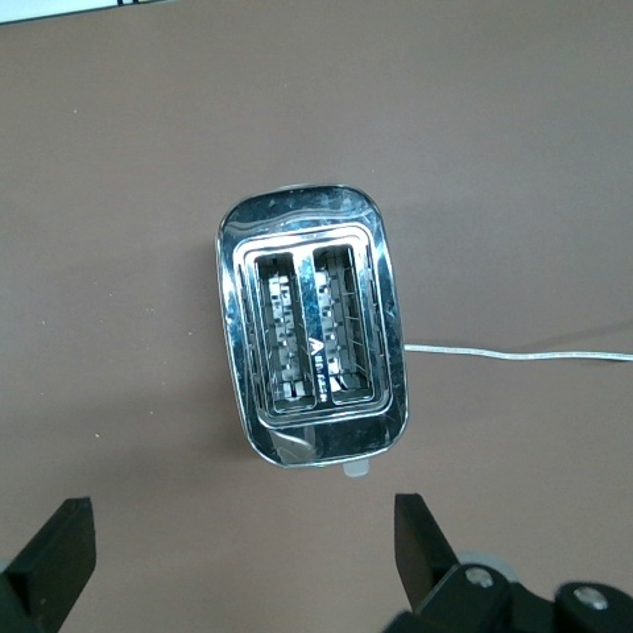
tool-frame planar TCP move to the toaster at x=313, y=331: right 0.044 m, up 0.015 m
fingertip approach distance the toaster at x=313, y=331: 0.288 m
